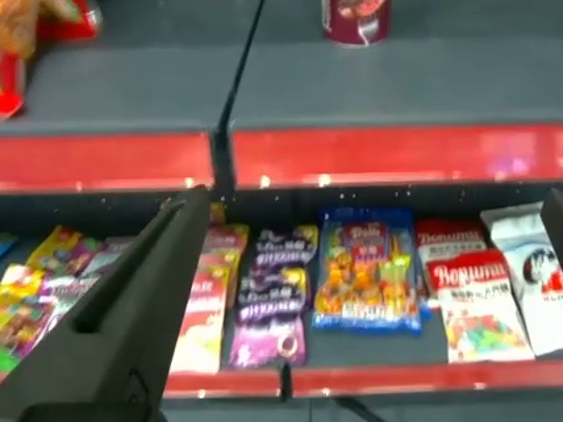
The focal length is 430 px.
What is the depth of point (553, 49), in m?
0.39
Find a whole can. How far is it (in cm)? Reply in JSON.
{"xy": [357, 23], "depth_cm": 38.5}
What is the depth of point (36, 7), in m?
0.39
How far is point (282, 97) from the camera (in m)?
0.33
